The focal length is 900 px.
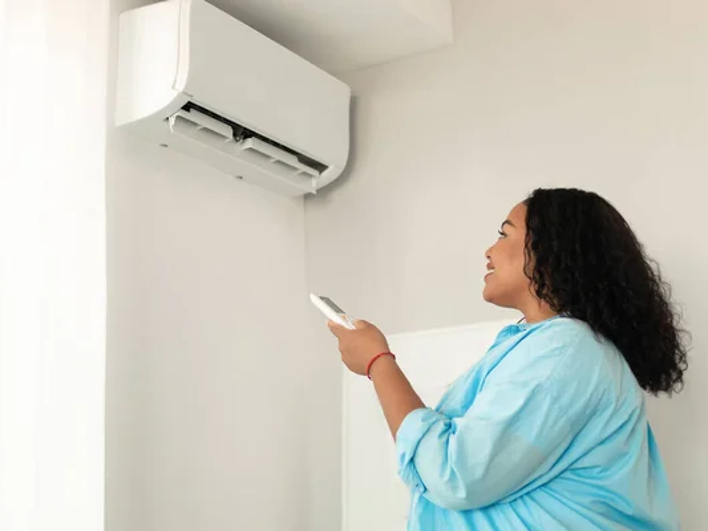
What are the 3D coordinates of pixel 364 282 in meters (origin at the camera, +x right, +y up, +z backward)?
(0.02, -0.04, -2.05)

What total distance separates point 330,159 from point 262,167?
16cm

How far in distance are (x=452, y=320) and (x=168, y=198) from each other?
2.10ft

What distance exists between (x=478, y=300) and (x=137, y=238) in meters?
0.71

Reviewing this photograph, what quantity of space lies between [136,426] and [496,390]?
0.78 meters

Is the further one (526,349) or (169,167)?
(169,167)

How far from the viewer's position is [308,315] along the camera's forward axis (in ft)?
6.95

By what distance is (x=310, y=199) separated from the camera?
219 cm

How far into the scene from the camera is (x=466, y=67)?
2.01 metres

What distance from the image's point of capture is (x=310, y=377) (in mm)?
2072

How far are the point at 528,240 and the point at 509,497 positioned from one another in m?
0.39

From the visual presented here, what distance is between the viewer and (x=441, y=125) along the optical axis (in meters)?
2.02

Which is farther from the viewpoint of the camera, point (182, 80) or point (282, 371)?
point (282, 371)

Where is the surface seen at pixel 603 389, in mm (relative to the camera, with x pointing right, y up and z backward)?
(319, -158, -1153)

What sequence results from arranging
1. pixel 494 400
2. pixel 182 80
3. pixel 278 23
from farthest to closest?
pixel 278 23 > pixel 182 80 > pixel 494 400

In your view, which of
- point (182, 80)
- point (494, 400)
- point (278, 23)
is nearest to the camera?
point (494, 400)

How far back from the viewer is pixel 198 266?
6.07 ft

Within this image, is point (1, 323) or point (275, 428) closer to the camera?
point (1, 323)

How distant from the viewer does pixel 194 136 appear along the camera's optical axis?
177 centimetres

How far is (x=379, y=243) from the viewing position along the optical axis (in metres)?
2.05

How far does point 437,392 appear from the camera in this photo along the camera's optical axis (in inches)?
73.3

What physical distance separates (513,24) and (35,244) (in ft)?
3.72

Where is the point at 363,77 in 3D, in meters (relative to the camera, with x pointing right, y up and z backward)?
(0.02, 0.45, -2.18)
